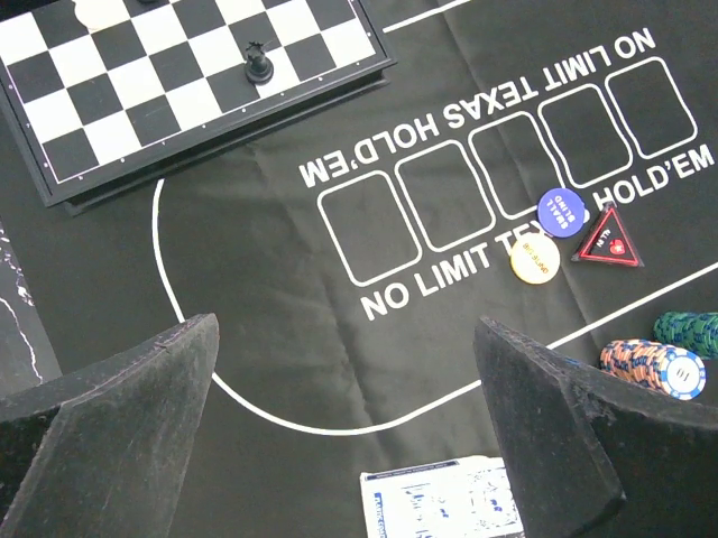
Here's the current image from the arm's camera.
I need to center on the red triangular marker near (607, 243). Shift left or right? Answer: right
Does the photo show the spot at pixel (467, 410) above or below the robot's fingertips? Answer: below
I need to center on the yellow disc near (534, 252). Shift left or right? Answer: right
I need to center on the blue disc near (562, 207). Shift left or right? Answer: right
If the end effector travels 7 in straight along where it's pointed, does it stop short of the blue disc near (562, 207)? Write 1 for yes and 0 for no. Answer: 1
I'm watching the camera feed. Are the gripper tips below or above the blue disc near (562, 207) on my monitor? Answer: below
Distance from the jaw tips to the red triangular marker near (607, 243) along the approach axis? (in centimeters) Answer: 20.9
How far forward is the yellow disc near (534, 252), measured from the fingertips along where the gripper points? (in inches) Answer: 7.9
